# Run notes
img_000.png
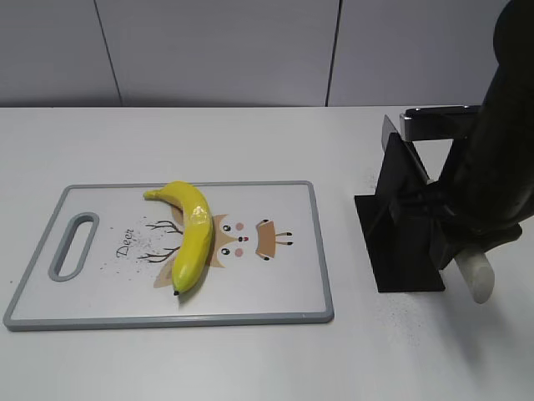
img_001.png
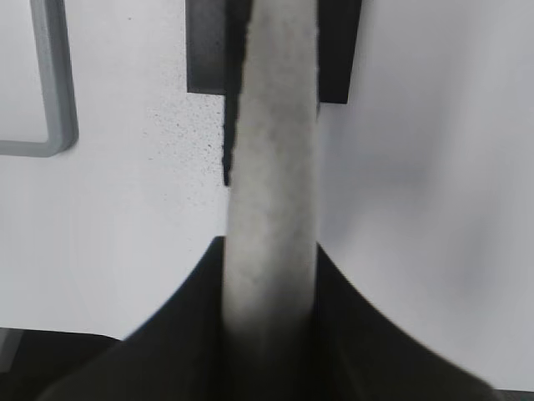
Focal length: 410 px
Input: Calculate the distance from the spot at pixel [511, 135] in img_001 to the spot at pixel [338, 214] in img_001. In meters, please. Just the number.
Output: 0.097
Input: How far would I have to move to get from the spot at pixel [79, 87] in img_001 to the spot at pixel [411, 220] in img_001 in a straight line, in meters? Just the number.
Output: 0.189
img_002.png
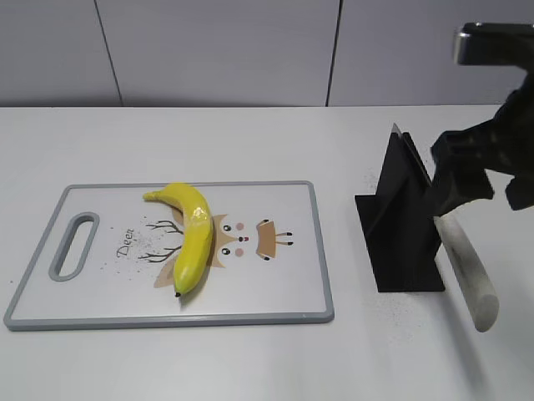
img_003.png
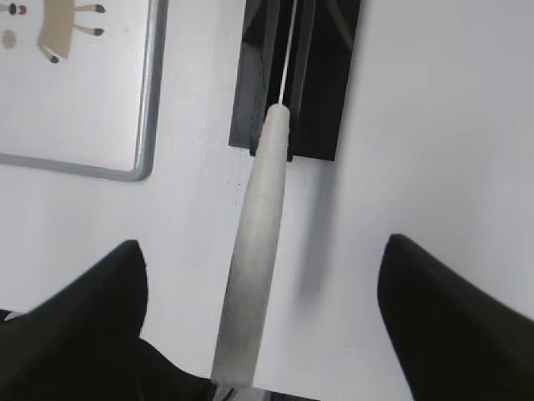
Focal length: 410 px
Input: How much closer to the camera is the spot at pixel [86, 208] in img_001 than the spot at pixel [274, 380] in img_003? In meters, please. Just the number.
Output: 0.099
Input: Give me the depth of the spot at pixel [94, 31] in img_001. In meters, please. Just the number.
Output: 0.191
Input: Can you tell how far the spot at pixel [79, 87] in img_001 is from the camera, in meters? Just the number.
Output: 0.201
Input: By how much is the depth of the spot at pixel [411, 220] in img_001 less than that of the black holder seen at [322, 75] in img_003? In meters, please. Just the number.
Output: 0.059
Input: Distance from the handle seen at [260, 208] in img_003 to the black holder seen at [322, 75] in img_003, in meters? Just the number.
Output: 0.160
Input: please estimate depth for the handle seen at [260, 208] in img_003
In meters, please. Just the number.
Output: 0.163
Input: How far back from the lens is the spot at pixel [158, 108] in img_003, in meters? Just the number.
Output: 0.306
